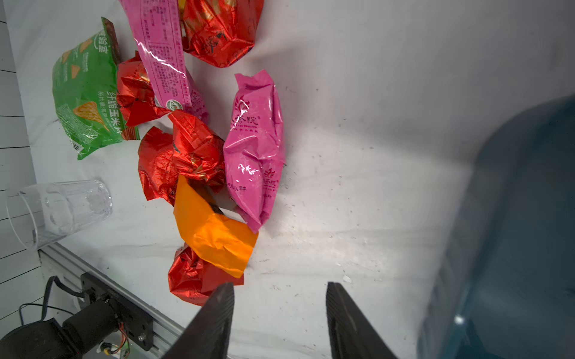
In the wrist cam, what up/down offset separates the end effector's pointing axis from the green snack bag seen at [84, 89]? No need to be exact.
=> 7 cm up
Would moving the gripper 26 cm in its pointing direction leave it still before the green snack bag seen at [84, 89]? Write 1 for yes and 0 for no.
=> 0
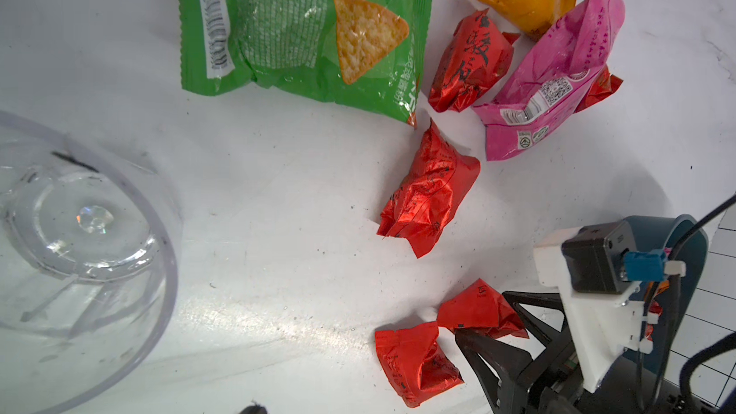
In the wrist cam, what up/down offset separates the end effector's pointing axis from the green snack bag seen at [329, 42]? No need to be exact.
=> 11 cm up
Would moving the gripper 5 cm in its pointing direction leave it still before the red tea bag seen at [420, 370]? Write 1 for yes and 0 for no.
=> 1
